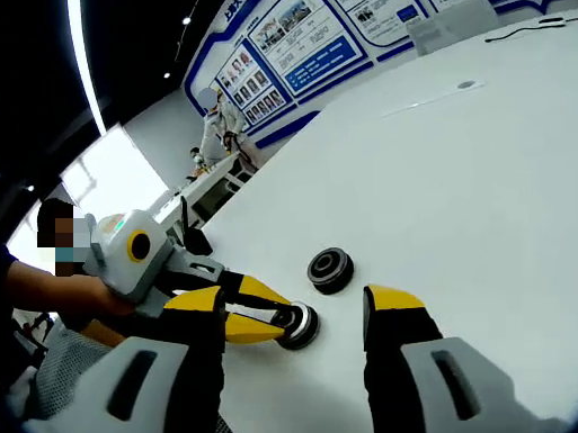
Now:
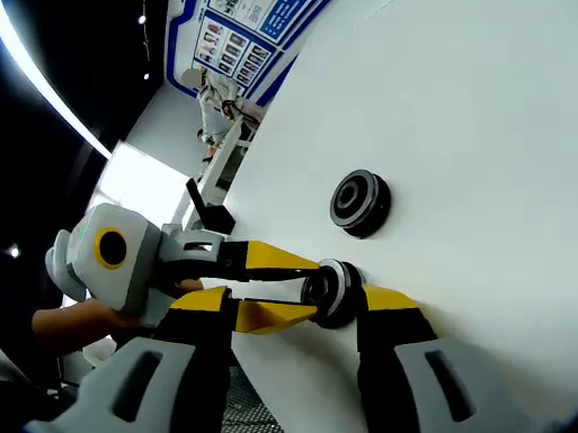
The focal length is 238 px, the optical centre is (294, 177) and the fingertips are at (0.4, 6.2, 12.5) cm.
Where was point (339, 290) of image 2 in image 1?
[301, 323]
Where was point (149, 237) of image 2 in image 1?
[164, 248]
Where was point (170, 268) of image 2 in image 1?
[174, 276]
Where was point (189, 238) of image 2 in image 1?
[196, 260]
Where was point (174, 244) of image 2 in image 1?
[182, 260]
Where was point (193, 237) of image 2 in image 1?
[199, 260]
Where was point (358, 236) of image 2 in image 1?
[323, 292]
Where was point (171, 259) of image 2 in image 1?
[178, 270]
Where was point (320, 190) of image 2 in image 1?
[296, 252]
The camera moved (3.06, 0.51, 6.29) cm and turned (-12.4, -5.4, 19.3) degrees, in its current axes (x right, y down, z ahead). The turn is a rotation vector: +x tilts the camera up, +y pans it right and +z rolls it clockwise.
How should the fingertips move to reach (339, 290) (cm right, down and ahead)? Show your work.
Same point in image 1: (301, 323)
Lens distortion: too large to triangulate
Depth ~ 11.9 cm
Right of the camera ~ 2.5 cm
Down from the camera ~ 6.2 cm
Offset = (right, down, depth) - fingertips = (2.5, 6.2, 11.9) - (0.4, 6.2, 12.5) = (2.1, 0.0, -0.6) cm
Between the fingers? maybe
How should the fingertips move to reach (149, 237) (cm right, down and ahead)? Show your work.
Same point in image 1: (164, 248)
Lens distortion: too large to triangulate
Depth ~ 13.3 cm
Right of the camera ~ -9.6 cm
Down from the camera ~ 4.0 cm
Offset = (right, down, depth) - fingertips = (-9.6, 4.0, 13.3) - (0.4, 6.2, 12.5) = (-10.0, -2.2, 0.8) cm
Between the fingers? no
